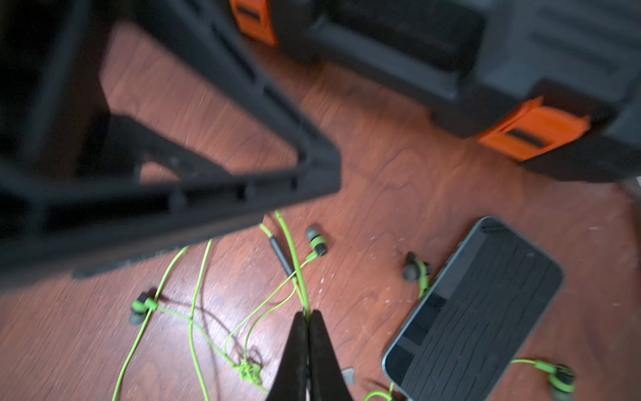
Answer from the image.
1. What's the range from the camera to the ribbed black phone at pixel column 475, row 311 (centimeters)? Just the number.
17.5
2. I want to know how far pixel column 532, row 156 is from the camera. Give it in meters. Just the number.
0.163
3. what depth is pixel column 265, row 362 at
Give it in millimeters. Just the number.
184
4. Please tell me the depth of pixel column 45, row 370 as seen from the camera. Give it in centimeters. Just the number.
19.5
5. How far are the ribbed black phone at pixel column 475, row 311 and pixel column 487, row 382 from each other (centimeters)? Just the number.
4.8
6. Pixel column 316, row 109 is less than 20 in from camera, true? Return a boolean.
true
